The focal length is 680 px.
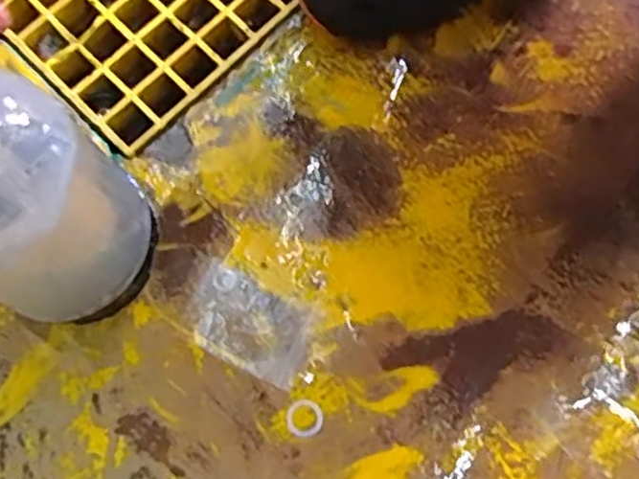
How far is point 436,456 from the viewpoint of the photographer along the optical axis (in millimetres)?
489

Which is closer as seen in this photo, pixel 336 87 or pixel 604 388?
pixel 604 388

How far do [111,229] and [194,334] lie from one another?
112 millimetres

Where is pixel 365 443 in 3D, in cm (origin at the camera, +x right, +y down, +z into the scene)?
(3.3, 14.8, 49.2)

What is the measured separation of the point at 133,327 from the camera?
0.522 meters

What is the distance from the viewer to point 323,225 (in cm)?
53.6

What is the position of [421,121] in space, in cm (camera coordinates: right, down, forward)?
(8.4, -9.8, 55.9)

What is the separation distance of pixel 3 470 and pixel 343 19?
442mm

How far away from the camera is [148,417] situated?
1.649 ft

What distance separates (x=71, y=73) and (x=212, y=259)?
22.3 centimetres

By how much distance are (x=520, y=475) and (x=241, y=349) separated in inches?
8.72

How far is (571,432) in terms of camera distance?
0.489 meters

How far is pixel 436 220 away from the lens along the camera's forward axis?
53.5cm

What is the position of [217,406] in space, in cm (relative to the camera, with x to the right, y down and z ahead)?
(-7.6, 12.4, 50.5)

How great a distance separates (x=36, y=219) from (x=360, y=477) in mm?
283

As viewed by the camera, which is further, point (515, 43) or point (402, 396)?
point (515, 43)

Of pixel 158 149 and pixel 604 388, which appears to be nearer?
pixel 604 388

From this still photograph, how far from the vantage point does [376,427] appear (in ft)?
1.618

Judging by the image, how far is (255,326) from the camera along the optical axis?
1.702 ft

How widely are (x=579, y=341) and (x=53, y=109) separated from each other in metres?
0.393

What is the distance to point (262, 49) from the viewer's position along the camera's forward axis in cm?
58.6
